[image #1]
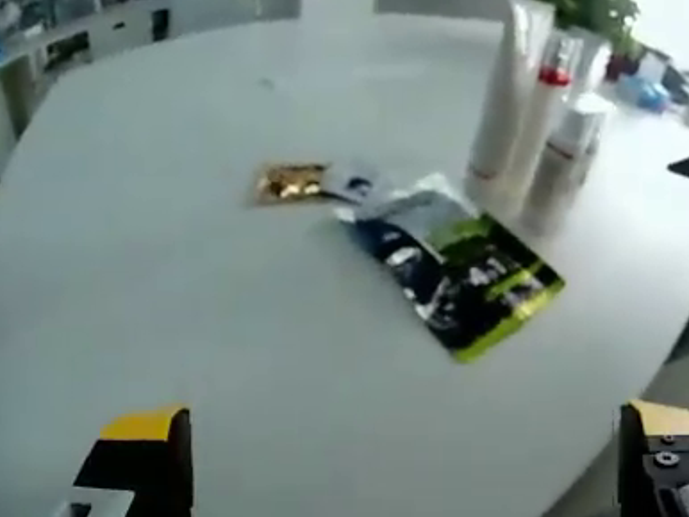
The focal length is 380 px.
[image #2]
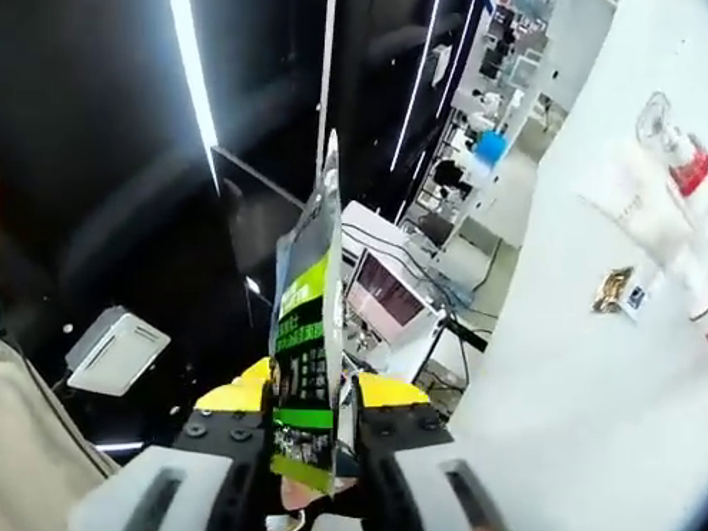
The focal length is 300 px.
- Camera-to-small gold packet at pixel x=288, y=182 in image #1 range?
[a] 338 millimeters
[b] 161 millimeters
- a
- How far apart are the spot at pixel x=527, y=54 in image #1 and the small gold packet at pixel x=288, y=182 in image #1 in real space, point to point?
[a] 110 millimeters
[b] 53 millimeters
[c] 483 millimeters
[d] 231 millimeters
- d
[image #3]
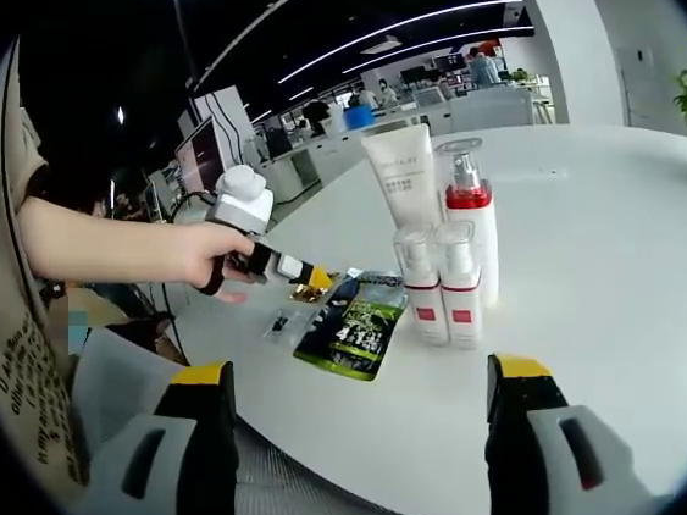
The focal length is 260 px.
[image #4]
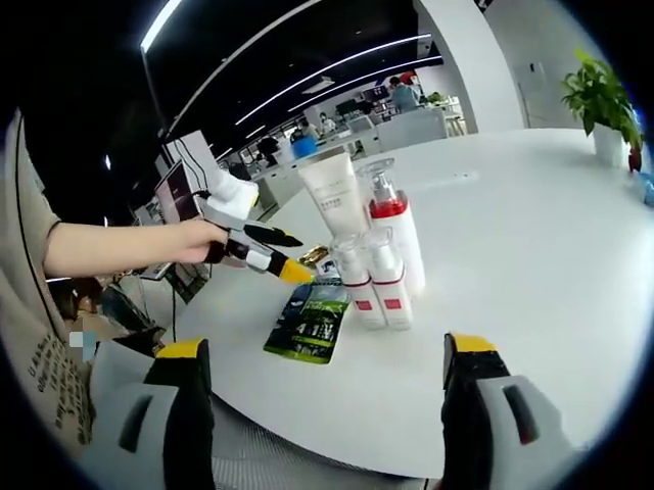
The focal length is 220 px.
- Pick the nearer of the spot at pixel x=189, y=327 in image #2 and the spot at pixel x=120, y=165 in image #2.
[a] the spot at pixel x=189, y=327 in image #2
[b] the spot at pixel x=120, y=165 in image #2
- b
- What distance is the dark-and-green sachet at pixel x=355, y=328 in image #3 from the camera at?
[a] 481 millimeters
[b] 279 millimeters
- b
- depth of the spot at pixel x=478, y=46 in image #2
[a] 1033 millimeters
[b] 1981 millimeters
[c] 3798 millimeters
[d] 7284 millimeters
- c
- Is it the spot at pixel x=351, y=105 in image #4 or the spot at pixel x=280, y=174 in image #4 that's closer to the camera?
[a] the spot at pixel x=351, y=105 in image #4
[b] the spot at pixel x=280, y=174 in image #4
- b
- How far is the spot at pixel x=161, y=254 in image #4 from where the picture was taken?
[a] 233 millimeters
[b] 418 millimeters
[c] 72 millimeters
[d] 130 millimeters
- a
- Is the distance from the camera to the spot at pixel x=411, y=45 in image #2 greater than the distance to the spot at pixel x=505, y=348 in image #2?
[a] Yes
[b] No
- a
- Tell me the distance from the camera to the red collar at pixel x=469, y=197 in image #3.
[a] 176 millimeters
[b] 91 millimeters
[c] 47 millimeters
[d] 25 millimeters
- a
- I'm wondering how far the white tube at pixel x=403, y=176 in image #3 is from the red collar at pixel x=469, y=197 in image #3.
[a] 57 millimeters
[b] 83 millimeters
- a
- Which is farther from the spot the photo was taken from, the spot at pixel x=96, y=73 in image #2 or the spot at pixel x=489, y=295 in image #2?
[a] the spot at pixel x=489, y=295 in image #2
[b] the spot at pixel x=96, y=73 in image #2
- a
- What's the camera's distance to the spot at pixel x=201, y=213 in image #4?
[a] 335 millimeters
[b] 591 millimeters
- b
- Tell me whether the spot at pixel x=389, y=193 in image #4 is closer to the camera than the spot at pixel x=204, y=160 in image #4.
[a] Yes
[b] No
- a
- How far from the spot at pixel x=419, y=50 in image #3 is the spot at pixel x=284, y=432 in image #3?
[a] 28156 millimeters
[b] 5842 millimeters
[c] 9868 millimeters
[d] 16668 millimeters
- b
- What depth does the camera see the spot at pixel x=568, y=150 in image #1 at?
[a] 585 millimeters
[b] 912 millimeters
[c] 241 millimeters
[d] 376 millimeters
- c
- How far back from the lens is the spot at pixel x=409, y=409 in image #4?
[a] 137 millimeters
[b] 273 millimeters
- a
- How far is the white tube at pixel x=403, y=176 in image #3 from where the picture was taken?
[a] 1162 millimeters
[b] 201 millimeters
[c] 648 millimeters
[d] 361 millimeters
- b
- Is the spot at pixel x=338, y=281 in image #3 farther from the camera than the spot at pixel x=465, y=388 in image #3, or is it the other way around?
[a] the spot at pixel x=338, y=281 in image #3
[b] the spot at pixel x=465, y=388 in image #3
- a
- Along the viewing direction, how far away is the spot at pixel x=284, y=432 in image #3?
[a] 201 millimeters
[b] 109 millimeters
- a
